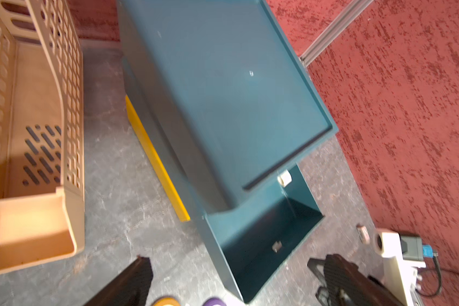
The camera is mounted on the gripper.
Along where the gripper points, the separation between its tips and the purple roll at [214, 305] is 0.11 metres.
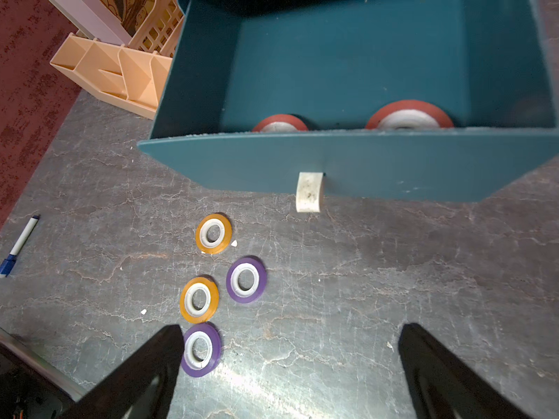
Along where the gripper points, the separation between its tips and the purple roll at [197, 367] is 0.11 metres.
